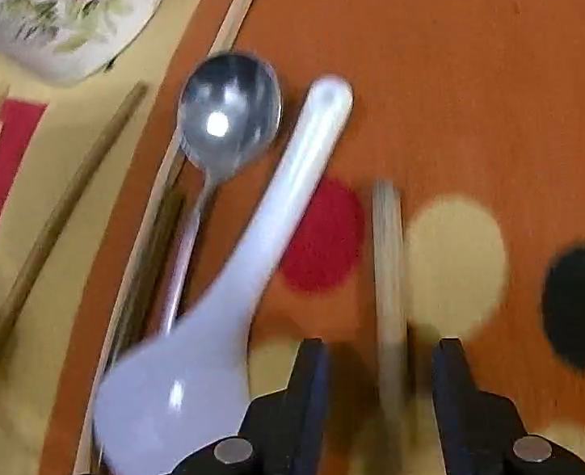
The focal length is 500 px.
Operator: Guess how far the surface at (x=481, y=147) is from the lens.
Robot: 13.7 centimetres
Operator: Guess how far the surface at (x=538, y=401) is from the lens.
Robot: 10.9 centimetres
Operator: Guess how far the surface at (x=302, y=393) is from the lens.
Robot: 9.7 centimetres
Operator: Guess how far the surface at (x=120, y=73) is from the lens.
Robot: 21.6 centimetres
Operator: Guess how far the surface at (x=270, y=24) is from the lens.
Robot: 18.8 centimetres
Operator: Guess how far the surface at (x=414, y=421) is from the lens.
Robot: 12.0 centimetres
